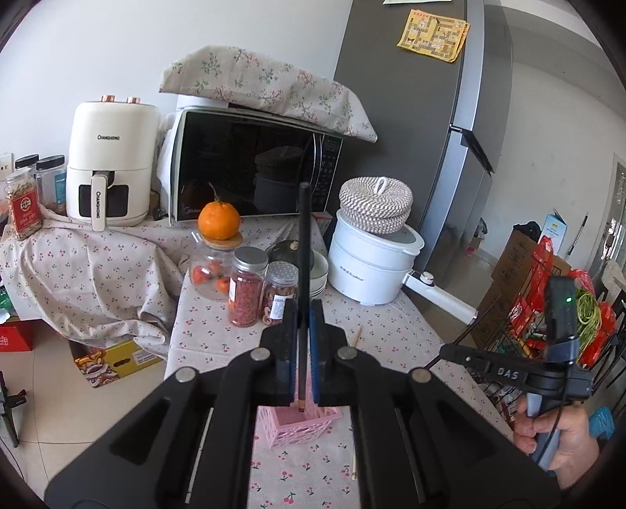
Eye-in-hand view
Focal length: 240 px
depth to point x=144, y=137: 40.6 centimetres
distance camera to point x=253, y=112: 45.8 centimetres
measured depth of point x=253, y=177: 55.0 centimetres
point x=170, y=218 depth value: 47.6 centimetres
point x=125, y=208 range from camera: 42.9 centimetres
lens-to-point x=386, y=283 distance: 53.3 centimetres
viewer distance to point x=342, y=450: 24.3 centimetres
